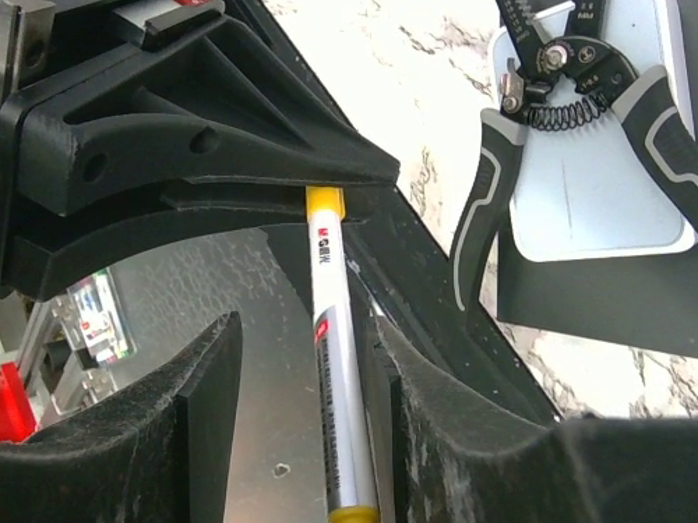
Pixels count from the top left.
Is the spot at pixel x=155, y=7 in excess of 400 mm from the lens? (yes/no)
no
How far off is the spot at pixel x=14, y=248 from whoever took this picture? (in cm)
around 12.6 cm
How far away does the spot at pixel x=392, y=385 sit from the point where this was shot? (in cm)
around 9.5 cm
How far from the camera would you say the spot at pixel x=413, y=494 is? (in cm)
around 6.9 cm
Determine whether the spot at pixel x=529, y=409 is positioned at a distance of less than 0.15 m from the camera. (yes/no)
no
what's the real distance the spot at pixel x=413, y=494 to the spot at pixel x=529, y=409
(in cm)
around 26.8 cm
